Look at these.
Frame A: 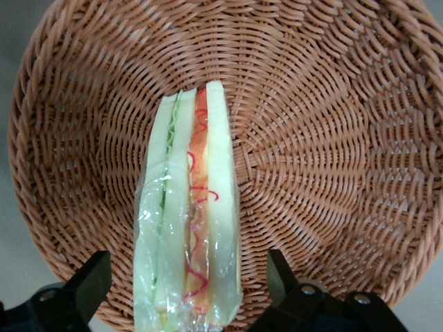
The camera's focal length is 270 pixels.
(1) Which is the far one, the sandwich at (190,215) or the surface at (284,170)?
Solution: The surface at (284,170).
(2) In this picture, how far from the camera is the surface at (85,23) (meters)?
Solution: 0.164 m.
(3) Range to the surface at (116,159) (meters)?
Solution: 0.218 m.
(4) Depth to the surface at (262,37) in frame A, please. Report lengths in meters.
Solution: 0.191 m.
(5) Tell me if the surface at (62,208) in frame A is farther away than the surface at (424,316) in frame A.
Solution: No.
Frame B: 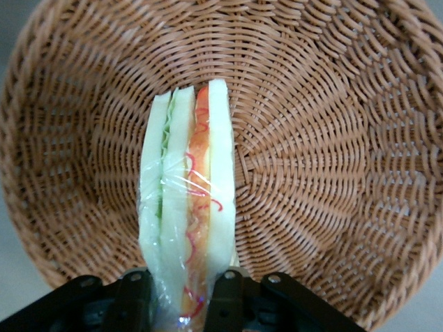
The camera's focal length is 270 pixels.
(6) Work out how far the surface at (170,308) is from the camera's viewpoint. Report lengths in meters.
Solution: 0.109 m.
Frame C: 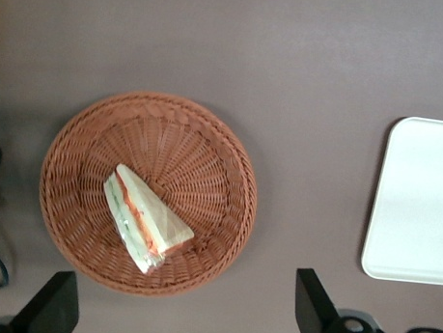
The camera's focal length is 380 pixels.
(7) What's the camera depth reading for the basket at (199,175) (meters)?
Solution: 0.542 m.
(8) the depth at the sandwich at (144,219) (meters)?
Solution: 0.478 m.
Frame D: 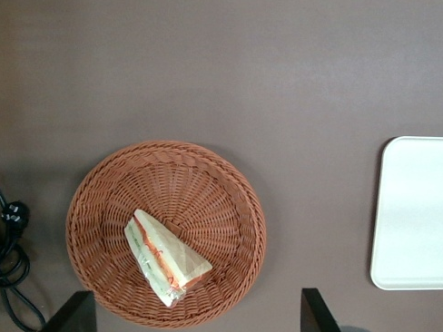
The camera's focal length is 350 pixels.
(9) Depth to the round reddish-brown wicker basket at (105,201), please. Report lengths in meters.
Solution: 0.552 m.
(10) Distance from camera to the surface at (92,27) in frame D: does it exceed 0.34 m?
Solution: Yes.
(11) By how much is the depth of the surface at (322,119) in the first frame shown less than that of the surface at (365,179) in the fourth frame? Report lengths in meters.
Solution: 0.362 m.
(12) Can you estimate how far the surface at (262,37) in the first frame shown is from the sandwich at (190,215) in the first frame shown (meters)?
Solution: 0.137 m.
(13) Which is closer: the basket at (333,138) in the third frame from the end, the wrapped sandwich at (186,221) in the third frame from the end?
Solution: The wrapped sandwich.
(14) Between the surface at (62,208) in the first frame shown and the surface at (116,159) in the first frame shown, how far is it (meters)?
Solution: 0.053 m.
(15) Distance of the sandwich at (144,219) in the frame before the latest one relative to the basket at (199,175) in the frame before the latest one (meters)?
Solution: 0.106 m.
